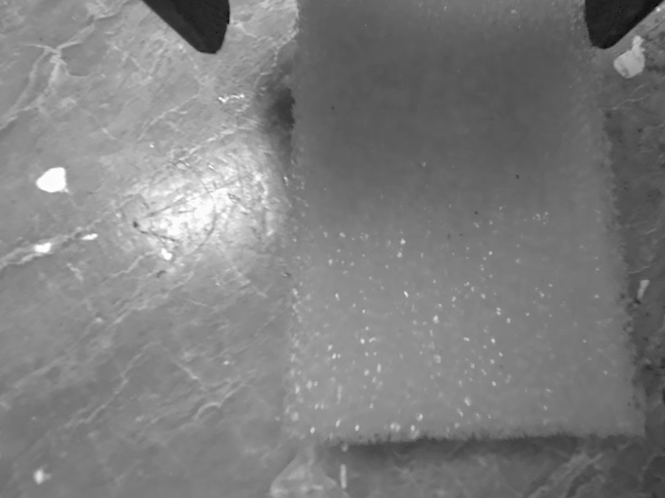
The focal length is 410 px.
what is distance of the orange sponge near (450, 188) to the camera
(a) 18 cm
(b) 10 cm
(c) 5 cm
b
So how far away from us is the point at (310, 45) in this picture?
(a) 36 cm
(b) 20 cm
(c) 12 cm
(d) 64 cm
c
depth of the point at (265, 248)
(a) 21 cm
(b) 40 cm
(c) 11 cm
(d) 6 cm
c
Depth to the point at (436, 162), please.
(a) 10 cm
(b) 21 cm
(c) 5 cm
a
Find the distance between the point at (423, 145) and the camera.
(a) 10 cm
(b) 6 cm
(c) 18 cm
a
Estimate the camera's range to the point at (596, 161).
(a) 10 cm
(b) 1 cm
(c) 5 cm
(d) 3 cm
a
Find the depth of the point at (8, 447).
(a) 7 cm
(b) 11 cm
b
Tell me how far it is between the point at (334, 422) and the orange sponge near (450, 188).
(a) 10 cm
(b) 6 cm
b
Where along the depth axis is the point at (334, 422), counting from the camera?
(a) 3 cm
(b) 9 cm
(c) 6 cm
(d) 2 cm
b
